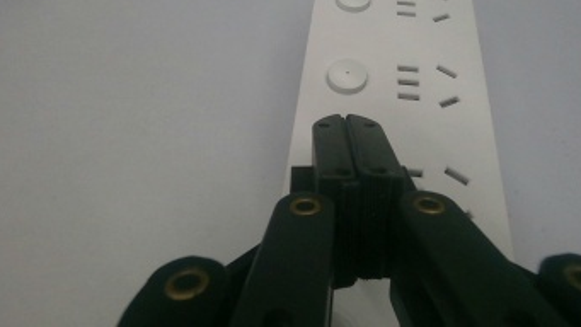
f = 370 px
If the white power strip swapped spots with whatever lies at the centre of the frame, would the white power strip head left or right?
left
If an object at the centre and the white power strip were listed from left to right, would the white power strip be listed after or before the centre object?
after
